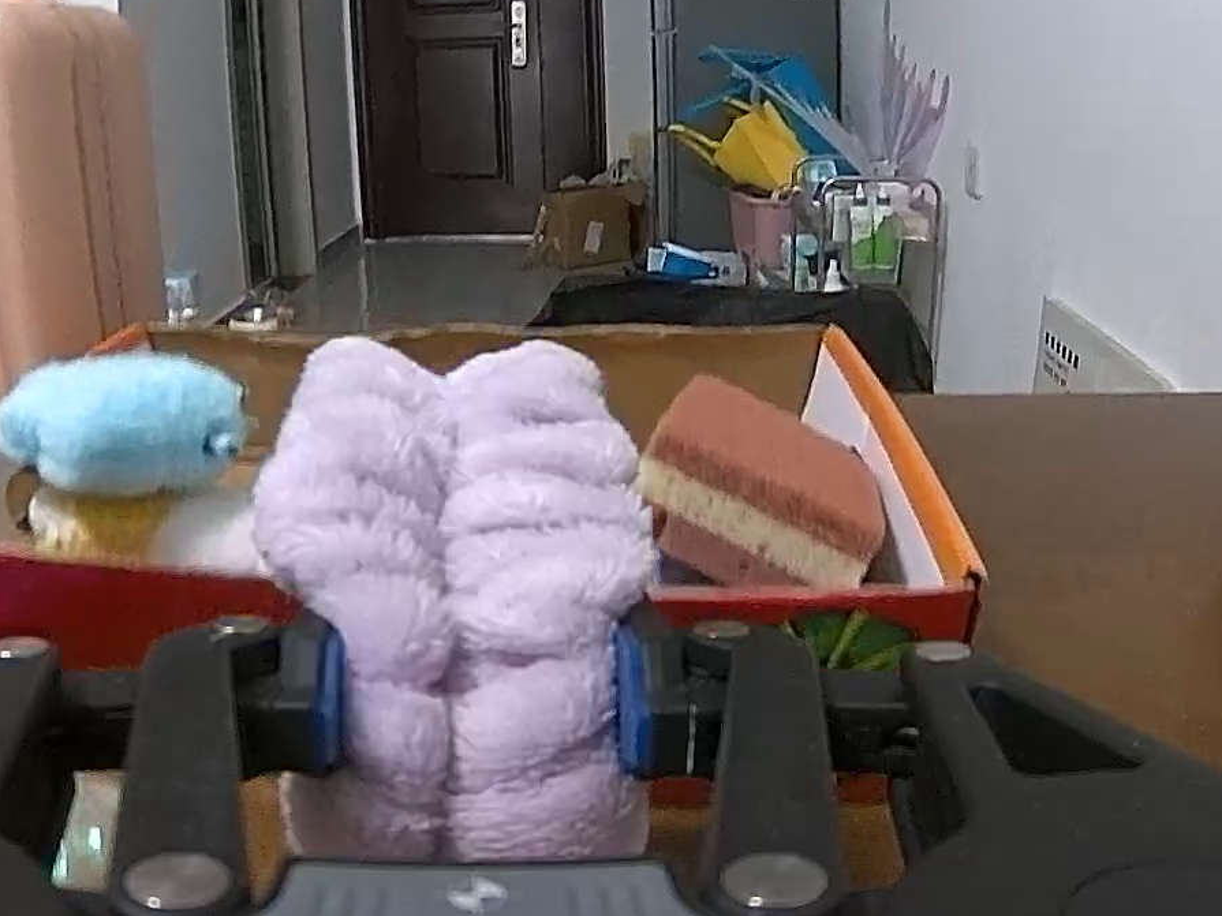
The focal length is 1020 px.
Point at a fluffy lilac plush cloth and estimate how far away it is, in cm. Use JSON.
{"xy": [459, 519], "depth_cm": 12.3}
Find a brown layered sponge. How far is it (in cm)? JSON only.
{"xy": [754, 501], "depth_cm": 26.2}
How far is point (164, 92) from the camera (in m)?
2.89
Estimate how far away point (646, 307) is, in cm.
122.8
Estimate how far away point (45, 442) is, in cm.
29.6
